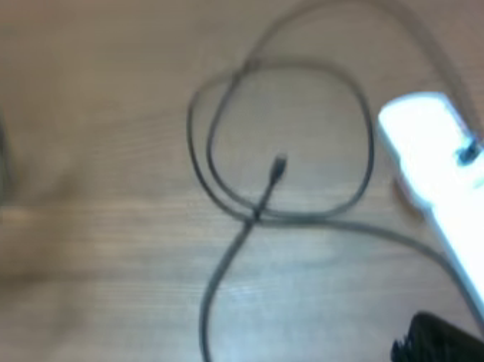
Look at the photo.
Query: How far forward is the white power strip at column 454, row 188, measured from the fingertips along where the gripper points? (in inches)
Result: The white power strip at column 454, row 188 is 10.6 inches ahead.
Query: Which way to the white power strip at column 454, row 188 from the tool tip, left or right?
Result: The answer is right.
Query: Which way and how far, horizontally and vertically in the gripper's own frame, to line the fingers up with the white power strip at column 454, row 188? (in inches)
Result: It's 8.8 inches right and 4.1 inches down in the gripper's frame.
